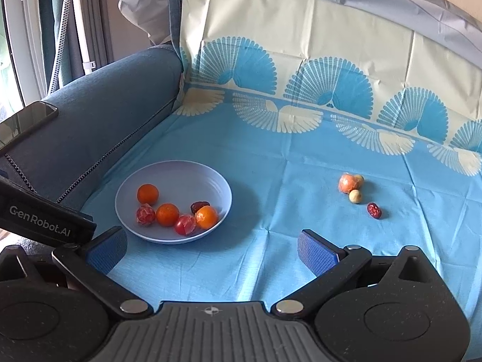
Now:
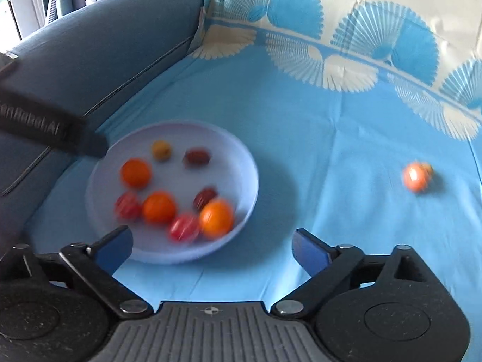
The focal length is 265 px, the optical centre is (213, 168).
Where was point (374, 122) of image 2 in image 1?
[317, 153]
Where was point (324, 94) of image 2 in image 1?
[278, 136]
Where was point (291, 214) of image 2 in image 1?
[255, 215]
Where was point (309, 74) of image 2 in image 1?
[267, 123]
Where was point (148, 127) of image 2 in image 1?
[152, 164]
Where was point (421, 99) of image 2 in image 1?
[359, 130]
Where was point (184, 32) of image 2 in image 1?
[169, 94]
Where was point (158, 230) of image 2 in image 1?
[167, 227]
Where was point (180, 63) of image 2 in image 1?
[167, 119]
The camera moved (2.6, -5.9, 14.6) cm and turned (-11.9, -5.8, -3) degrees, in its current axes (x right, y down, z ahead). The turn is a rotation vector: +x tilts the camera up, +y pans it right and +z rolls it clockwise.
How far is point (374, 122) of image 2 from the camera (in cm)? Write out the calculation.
In image 1: (317, 153)
Lens distortion: too large to triangulate
Depth ≈ 39.0 cm
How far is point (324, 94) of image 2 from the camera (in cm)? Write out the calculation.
In image 1: (278, 136)
Lens distortion: too large to triangulate
Depth ≈ 44.1 cm
